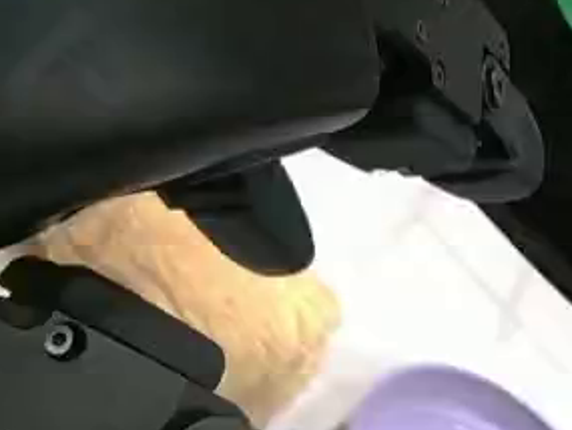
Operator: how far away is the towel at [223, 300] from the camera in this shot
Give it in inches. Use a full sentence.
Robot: From where the picture was taken, the towel at [223, 300] is about 9.5 inches away.
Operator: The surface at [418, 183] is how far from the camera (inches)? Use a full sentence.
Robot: The surface at [418, 183] appears at a camera distance of 20.2 inches.
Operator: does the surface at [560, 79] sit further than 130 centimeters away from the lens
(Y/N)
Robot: N.
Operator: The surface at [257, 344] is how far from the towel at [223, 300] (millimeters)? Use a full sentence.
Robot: Measured point to point, the towel at [223, 300] and the surface at [257, 344] are 17 millimeters apart.
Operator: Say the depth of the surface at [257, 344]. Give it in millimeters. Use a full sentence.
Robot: Relative to the camera, the surface at [257, 344] sits at a depth of 242 millimeters.
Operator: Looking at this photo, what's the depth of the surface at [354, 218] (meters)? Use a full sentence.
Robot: Seen from the camera, the surface at [354, 218] lies at a depth of 0.430 meters.
